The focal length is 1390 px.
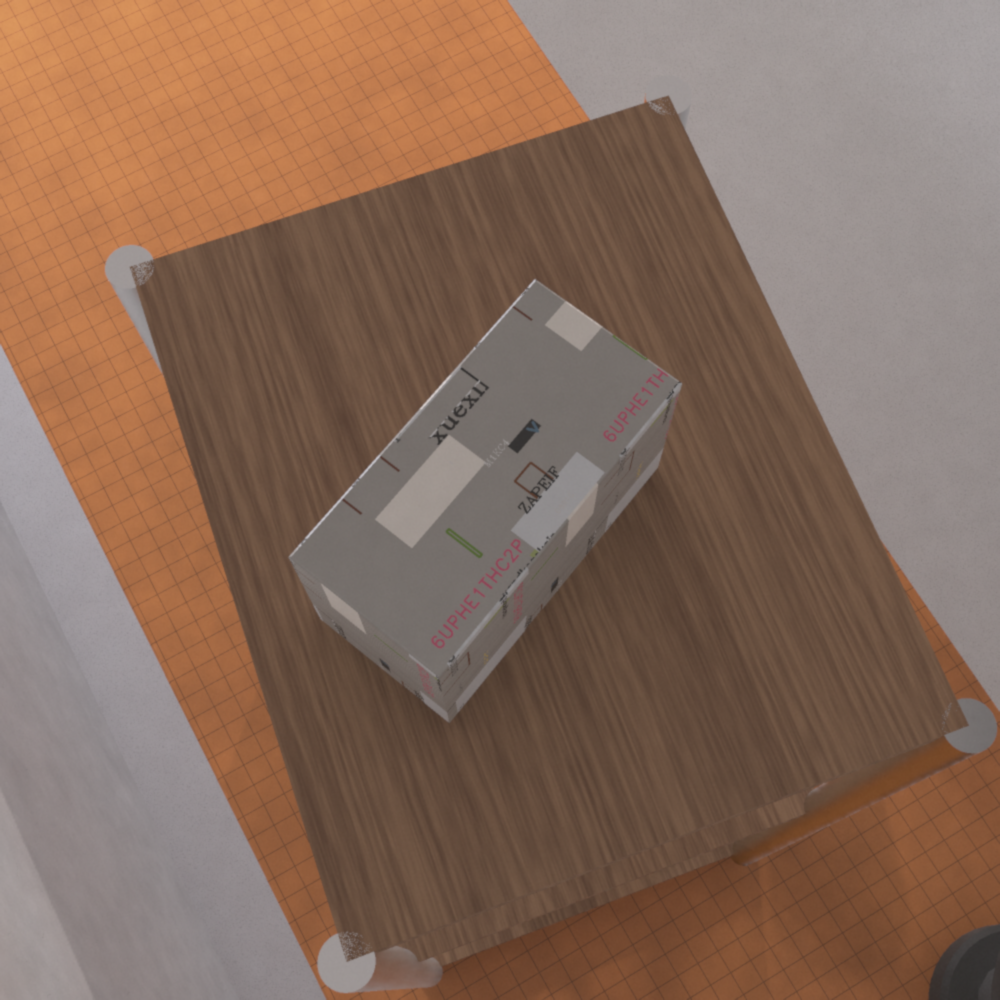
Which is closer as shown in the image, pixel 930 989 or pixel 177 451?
pixel 930 989

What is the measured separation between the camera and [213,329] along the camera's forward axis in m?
0.552

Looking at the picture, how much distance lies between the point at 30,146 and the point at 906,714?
37.02 inches

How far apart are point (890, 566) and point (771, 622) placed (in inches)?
1.98

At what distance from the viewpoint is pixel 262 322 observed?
1.813ft

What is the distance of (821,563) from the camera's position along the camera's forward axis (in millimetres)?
519

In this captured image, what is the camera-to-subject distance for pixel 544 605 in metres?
0.512

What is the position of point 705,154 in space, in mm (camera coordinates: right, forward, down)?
(288, 1950, -483)

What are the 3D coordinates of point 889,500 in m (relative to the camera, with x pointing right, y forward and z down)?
(0.498, 1.781, 0.001)

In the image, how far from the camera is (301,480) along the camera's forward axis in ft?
1.741

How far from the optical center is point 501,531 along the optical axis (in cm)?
43.9

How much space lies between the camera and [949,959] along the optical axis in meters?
0.930

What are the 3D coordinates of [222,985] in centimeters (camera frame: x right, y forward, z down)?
(-30.7, 154.0, 53.6)

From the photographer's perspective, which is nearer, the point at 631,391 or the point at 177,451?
the point at 631,391

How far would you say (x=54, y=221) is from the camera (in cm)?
114.9

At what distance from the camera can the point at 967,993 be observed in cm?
91.6

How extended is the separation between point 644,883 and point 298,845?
24.4 centimetres

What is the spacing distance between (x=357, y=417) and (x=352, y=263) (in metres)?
0.067

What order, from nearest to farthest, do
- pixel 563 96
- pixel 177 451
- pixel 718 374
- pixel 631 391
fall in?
pixel 631 391 → pixel 718 374 → pixel 177 451 → pixel 563 96

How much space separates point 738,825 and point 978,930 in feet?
1.032

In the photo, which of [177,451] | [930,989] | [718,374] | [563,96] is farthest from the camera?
[563,96]

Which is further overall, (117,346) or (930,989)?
(117,346)

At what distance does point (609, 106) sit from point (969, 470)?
2.333ft
